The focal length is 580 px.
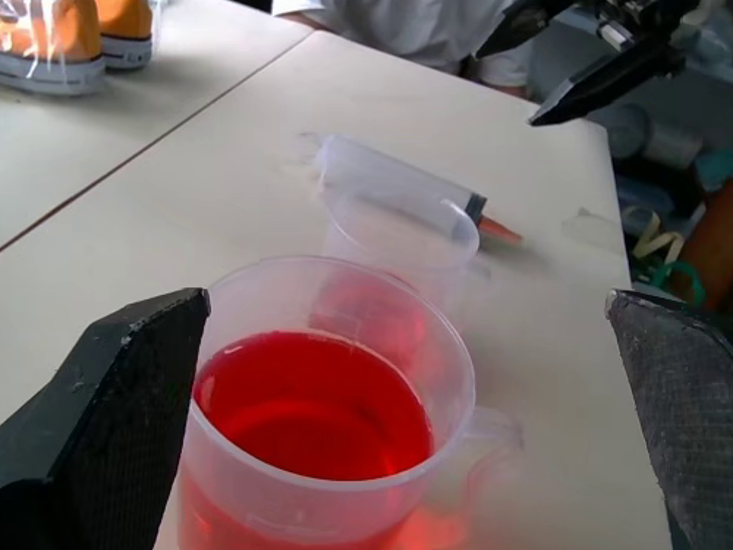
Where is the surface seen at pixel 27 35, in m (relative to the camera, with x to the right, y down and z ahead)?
(-0.254, -0.179, 0.421)

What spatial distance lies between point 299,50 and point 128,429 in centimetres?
65.9

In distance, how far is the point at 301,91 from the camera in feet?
1.867

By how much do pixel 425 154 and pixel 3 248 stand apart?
0.345 metres

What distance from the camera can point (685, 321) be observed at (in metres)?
0.079

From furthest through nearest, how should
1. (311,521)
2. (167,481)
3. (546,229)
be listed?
(546,229) → (311,521) → (167,481)

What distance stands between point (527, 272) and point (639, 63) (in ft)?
0.532

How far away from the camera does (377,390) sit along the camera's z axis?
0.228 metres

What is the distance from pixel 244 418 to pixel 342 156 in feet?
1.012

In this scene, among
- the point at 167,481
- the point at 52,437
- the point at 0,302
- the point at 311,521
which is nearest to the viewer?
the point at 52,437

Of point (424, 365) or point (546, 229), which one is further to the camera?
point (546, 229)

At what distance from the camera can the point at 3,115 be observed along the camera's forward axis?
408 millimetres

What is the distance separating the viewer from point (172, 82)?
1.683 ft

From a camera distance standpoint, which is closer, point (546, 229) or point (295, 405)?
point (295, 405)

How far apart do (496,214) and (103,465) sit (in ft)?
1.452

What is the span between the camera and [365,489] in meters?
0.149

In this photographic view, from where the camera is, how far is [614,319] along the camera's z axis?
0.099m

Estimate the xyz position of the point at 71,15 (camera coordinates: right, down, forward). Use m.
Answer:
(-0.224, -0.197, 0.426)

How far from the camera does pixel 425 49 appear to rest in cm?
99.4

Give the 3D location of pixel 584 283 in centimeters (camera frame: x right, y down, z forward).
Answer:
(16.2, 0.7, 43.6)

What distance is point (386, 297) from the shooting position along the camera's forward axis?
215 millimetres

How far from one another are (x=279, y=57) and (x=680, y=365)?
61.7cm
